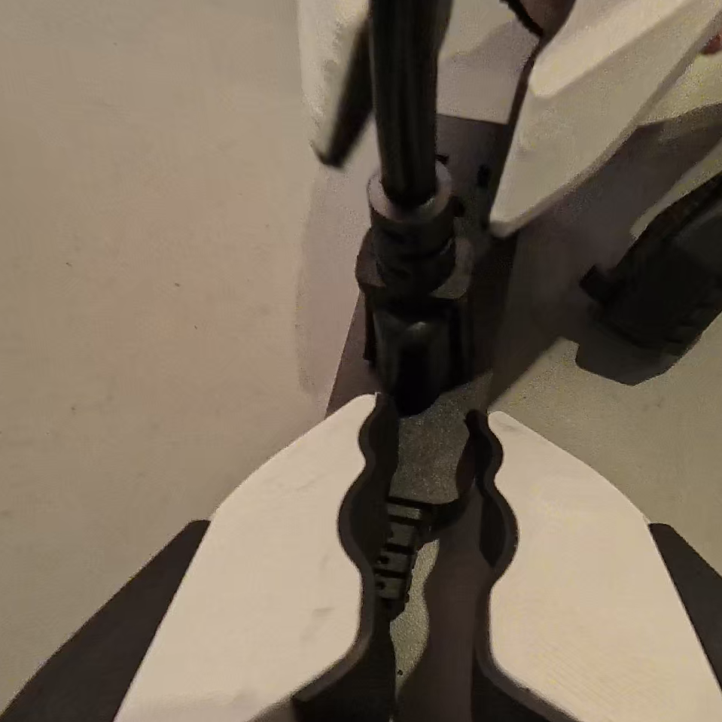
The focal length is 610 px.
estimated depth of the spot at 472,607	143 mm
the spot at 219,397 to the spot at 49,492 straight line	50 mm
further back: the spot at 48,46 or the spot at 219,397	The spot at 48,46
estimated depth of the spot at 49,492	171 mm
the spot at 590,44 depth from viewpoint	98 mm
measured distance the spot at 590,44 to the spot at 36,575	168 mm
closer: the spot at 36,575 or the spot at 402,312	The spot at 402,312
